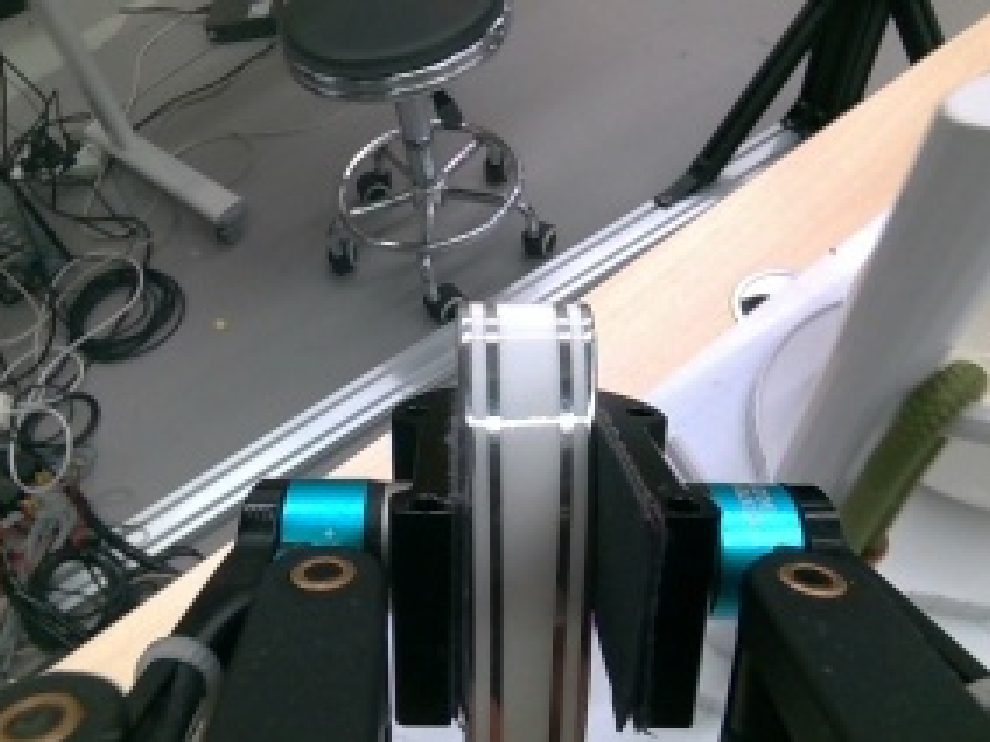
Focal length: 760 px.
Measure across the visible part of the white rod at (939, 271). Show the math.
Real size ≈ 1.9 cm
Edges: (884, 234), (980, 299)
Size in the image = √((980 - 884)² + (299 - 234)²) = 116 px
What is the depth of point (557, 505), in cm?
8.8
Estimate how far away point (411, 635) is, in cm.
8.2
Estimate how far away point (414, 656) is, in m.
0.083
